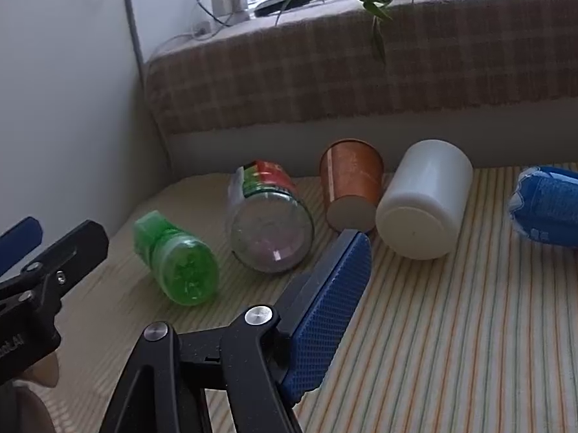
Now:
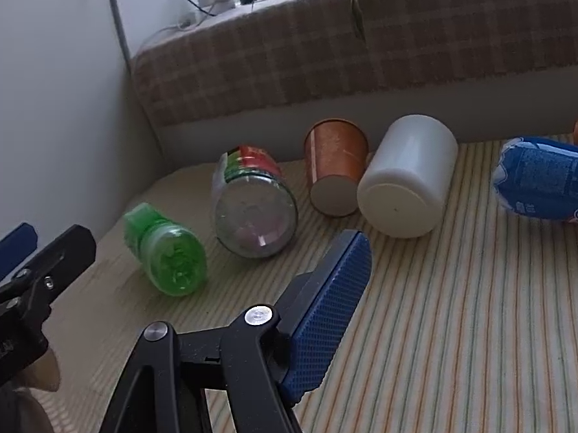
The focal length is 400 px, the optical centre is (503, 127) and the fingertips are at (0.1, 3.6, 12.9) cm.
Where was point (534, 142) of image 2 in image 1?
[548, 171]
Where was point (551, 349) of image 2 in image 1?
[564, 370]
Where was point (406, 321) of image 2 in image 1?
[422, 341]
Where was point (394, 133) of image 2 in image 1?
[412, 157]
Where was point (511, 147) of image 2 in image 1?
[528, 176]
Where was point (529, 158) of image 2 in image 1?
[545, 187]
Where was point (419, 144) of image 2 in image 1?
[437, 168]
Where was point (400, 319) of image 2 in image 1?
[416, 339]
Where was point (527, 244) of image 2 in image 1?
[540, 271]
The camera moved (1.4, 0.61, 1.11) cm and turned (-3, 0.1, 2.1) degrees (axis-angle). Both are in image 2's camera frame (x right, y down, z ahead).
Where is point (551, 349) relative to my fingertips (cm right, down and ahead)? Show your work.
Match in image 1: (564, 370)
Lens distortion: too large to triangulate
Depth by eye ≈ 21.2 cm
Right of the camera ≈ 2.9 cm
Down from the camera ≈ 13.3 cm
From the fingertips = (right, down, depth) − fingertips = (2.9, 13.3, 21.2) − (0.1, 3.6, 12.9) = (2.8, 9.7, 8.3) cm
Is that point where the fingertips would close? no
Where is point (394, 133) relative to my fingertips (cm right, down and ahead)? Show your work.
Match in image 1: (412, 157)
Lens distortion: too large to triangulate
Depth by eye ≈ 33.6 cm
Right of the camera ≈ -9.4 cm
Down from the camera ≈ 0.5 cm
From the fingertips = (right, down, depth) − fingertips = (-9.4, 0.5, 33.6) − (0.1, 3.6, 12.9) = (-9.5, -3.1, 20.7) cm
Is that point where the fingertips would close? no
